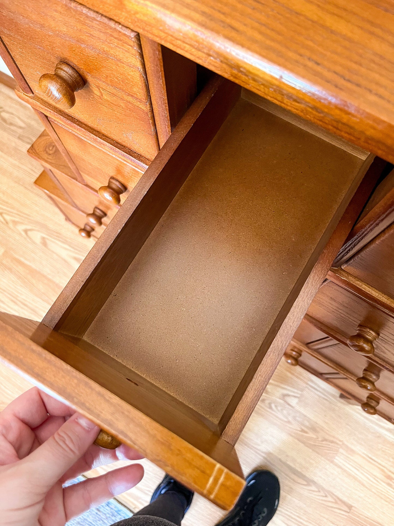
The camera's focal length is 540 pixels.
Width-wise, the drawer pull at (61, 85) comes in at 3.5 centimeters.
